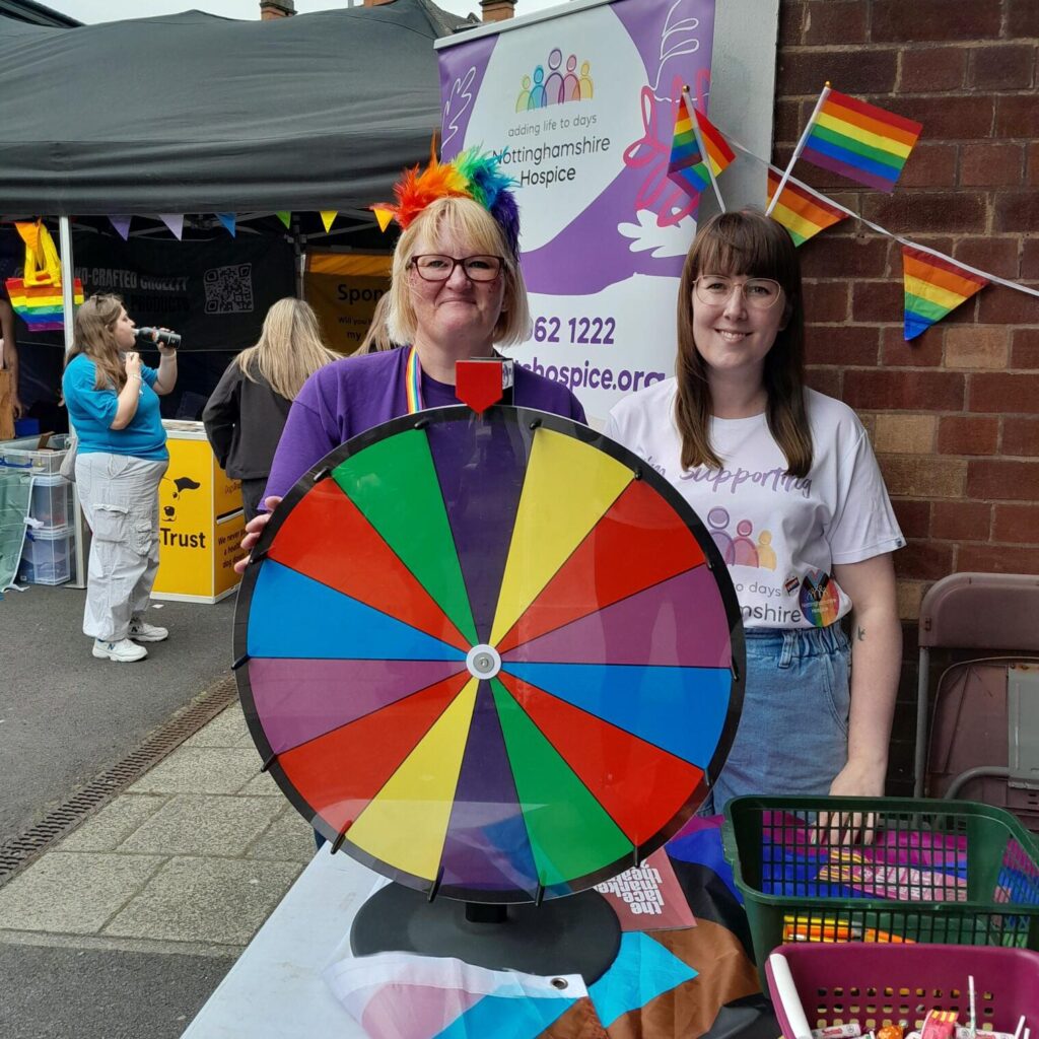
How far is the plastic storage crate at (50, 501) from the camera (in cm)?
657.4
